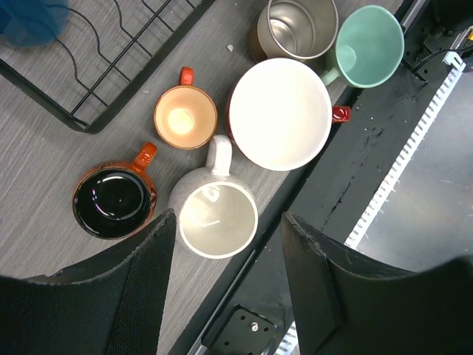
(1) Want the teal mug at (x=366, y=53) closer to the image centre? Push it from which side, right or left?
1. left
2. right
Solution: 2. right
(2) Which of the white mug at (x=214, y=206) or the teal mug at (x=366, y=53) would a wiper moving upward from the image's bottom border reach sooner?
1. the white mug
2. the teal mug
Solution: 1. the white mug
